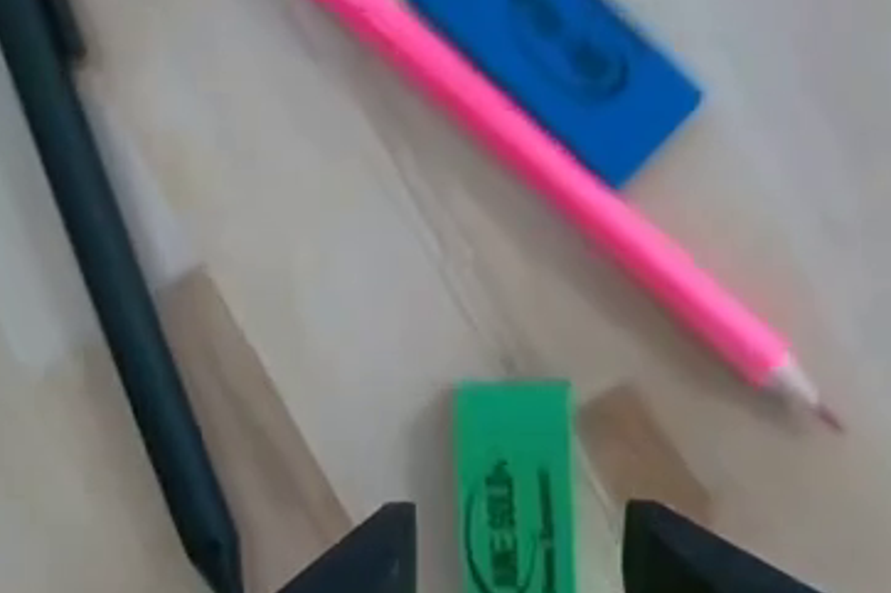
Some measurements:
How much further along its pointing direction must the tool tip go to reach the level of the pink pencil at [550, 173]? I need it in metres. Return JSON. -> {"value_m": 0.037}
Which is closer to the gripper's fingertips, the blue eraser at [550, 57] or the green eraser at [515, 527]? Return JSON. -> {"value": "green eraser"}
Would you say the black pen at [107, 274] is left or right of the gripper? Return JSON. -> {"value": "left"}
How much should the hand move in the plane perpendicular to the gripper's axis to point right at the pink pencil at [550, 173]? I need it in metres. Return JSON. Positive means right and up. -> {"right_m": 0.005, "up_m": 0.045}
